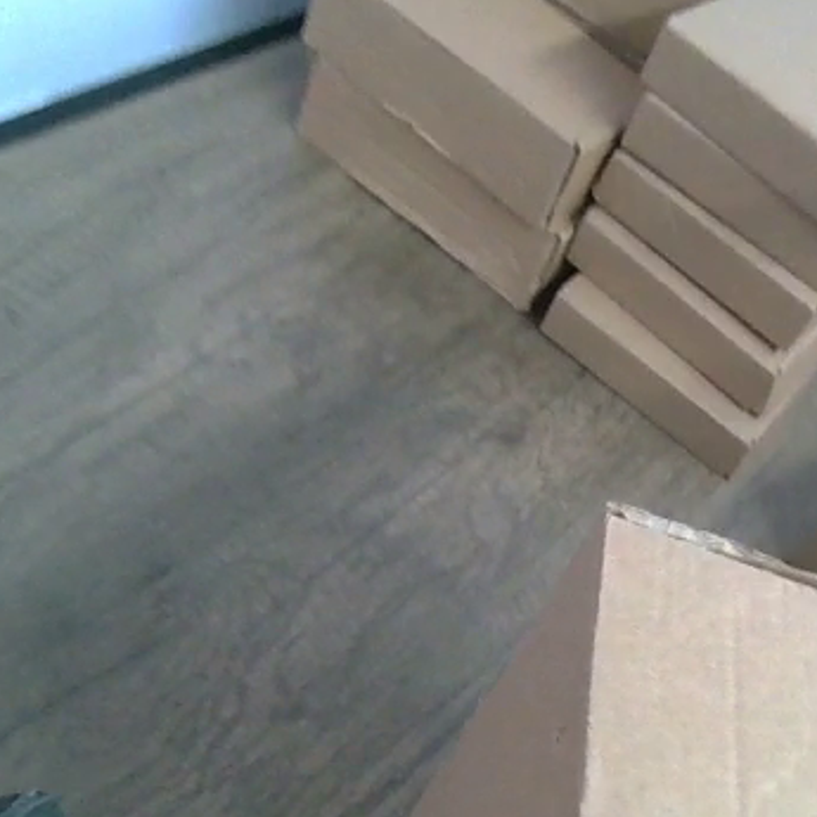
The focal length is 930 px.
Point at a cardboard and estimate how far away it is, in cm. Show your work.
Position in the image: (515, 256)
Edge pixels: (305, 99), (551, 280)
Size in the image = sqrt((551 - 305)^2 + (280 - 99)^2) = 305 px
True size ≈ 18.4 cm
Depth = focal length * true size / size in the image = 930 * 18.4 / 305 = 56.1 cm
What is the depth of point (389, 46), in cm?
48.9
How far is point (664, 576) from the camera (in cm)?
18.8
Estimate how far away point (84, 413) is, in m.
0.415
